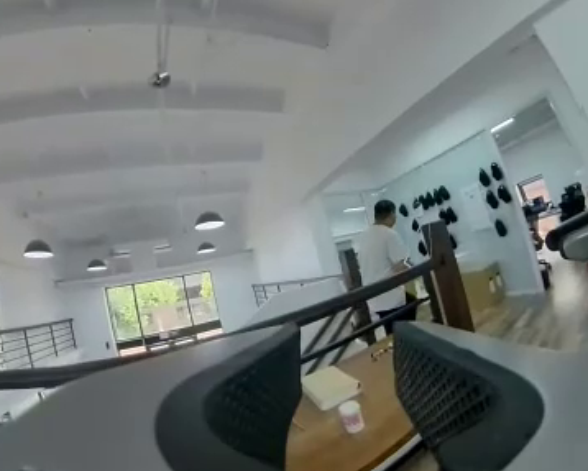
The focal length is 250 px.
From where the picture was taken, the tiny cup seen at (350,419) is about 0.59 metres away.
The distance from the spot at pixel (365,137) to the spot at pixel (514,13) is 1.49 metres.
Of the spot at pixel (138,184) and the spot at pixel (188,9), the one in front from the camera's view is the spot at pixel (188,9).
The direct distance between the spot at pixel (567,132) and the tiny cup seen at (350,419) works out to 3.37 metres.
